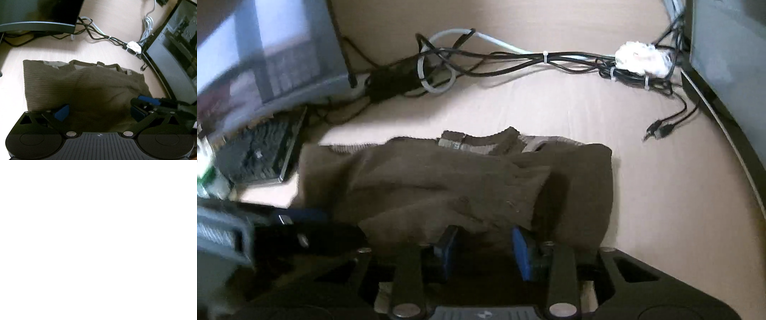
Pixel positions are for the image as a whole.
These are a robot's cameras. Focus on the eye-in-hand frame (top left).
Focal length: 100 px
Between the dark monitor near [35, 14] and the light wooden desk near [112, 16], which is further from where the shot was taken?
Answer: The light wooden desk is the more distant one.
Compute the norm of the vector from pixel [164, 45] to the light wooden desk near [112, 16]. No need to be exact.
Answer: About 26 cm apart.
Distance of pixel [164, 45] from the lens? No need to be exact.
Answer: I'd say 33 cm.
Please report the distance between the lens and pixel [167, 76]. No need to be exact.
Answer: About 32 cm from the camera.
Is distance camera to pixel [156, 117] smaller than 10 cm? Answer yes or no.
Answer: Yes
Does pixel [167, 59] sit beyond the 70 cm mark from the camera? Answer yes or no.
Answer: No
